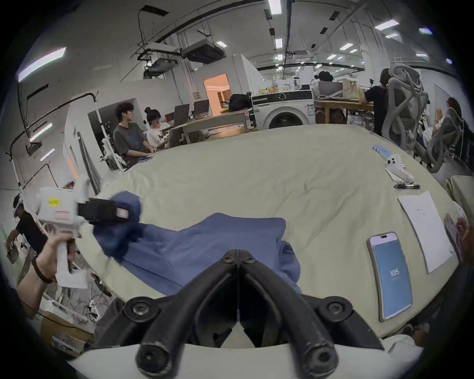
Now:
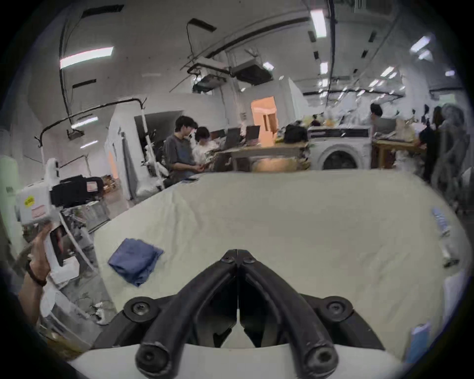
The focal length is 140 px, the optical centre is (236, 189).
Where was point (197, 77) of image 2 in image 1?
[147, 62]
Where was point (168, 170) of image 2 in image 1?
[124, 159]
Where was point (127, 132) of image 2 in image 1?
[82, 131]
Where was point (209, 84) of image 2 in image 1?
[161, 68]
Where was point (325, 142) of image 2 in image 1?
[269, 106]
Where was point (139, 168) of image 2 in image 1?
[99, 164]
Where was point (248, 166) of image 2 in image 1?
[200, 138]
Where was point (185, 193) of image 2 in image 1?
[143, 169]
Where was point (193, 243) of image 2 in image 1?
[146, 197]
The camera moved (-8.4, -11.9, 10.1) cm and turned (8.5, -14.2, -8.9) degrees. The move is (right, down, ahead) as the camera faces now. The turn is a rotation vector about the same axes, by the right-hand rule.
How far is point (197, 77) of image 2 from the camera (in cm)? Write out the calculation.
In image 1: (147, 62)
Lens distortion: too large to triangulate
Depth: about 415.1 cm
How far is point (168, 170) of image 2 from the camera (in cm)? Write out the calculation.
In image 1: (124, 159)
Lens distortion: too large to triangulate
Depth: about 156.5 cm
